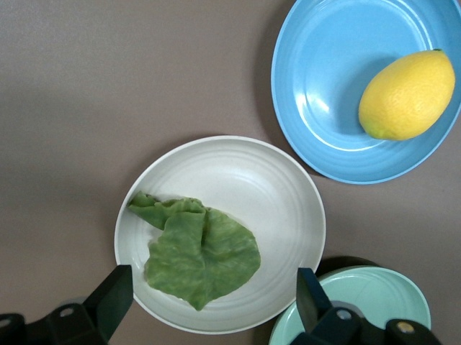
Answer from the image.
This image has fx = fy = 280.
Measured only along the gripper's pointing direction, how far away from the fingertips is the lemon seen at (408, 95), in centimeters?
7.0
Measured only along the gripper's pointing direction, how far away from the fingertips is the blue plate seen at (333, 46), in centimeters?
10.9
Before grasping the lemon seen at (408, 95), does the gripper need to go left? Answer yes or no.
No.
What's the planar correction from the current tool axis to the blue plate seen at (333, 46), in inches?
right: 4.1, then up: 6.8
